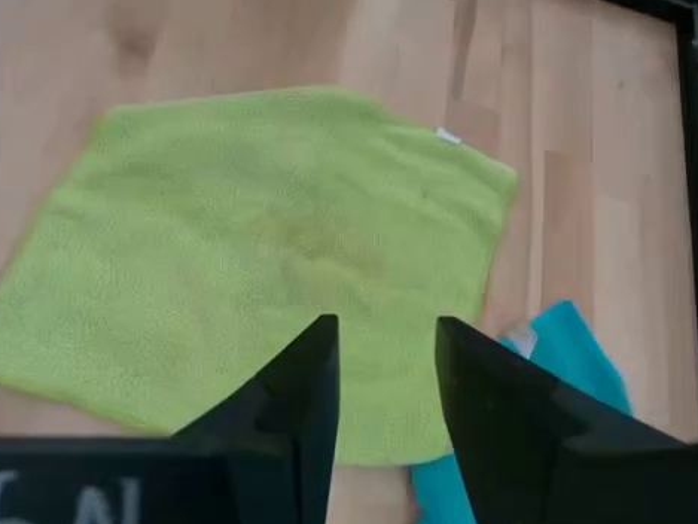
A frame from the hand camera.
(1) Now find how far the surface at (x=119, y=82) is from the surface at (x=270, y=76).
1. 5.6 cm
2. 11.4 cm
3. 8.0 cm
Solution: 2
(2) Estimate how far from the lens the surface at (x=485, y=249) is.
1. 74.4 cm
2. 39.3 cm
3. 20.8 cm
4. 140.8 cm
Solution: 2
(3) How much farther than the surface at (x=292, y=445) is the surface at (x=270, y=76) from the camera?
1. 64.3 cm
2. 128.2 cm
3. 255.5 cm
4. 32.3 cm
Solution: 4
(4) dist the surface at (x=292, y=445) to the surface at (x=264, y=404)?
Solution: 0.7 cm
(5) Does the surface at (x=264, y=404) appear deeper in the image than the surface at (x=657, y=322)?
1. No
2. Yes
Solution: 1
(6) Which is the more faraway one, the surface at (x=471, y=381) or the surface at (x=119, y=82)?
1. the surface at (x=471, y=381)
2. the surface at (x=119, y=82)
Solution: 2
